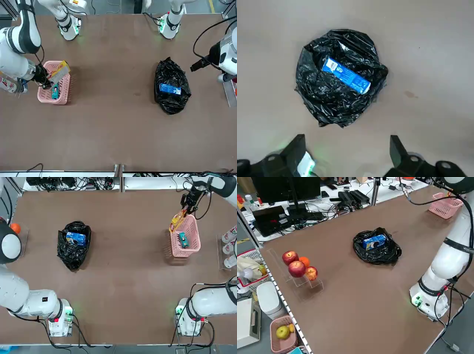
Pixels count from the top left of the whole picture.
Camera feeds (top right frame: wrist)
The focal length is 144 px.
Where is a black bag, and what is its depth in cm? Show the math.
Pixel: (331, 97)
Edge pixels: (303, 100), (376, 53)
Span in the image = sqrt((376 - 303)^2 + (100 - 53)^2) = 87 px
Real span: about 33.1 cm
Depth = focal length * real span / span in the image = 144 * 33.1 / 87 = 54.8 cm
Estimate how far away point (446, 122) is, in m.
0.668
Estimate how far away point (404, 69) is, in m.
0.573
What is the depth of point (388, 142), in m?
0.705
